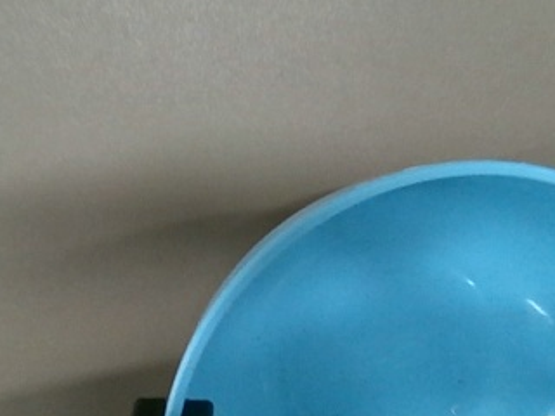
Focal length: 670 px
distance from the spot at pixel [474, 222] to the spot at pixel [250, 266]? (in metres)
0.056 m

distance from the spot at pixel [257, 370] to the spot at pixel [40, 11]? (in metres)
0.114 m

distance from the spot at pixel [484, 408] to the spot at pixel [70, 325]? (in metres)
0.117 m

